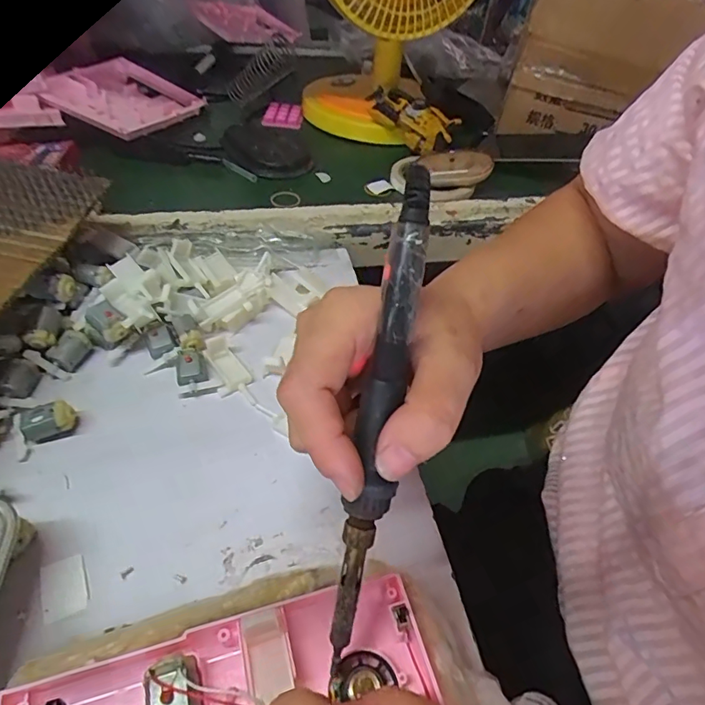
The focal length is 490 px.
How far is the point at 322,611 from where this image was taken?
0.715ft

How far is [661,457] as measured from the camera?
21.1cm

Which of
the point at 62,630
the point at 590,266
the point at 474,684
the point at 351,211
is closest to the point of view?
the point at 474,684

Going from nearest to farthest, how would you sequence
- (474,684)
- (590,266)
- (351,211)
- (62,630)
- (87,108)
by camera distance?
(474,684)
(62,630)
(590,266)
(351,211)
(87,108)

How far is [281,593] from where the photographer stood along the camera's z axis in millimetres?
216

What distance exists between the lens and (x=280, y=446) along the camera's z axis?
0.313 m

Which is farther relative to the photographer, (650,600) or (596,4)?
(596,4)

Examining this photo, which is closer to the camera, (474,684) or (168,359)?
(474,684)

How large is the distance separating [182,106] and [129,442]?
1.604 ft

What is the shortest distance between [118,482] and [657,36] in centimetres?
63.6

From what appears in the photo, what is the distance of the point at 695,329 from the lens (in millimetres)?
202

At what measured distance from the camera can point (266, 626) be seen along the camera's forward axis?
0.207 meters

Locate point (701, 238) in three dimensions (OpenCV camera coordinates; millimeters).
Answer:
(141, -46, 197)

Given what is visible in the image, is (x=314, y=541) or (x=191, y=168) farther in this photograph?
(x=191, y=168)

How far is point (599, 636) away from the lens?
27.7cm

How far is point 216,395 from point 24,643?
0.164m

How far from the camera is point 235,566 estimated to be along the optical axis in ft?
0.860

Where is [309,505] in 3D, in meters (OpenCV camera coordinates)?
(-0.026, 0.091, 0.289)

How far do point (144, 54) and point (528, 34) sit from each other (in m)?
0.525

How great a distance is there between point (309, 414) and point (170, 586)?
0.151m

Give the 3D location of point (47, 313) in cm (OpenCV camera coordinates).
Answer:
(-21.4, -2.7, 34.2)

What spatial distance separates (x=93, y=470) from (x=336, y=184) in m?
0.392

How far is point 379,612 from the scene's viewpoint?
0.720 ft
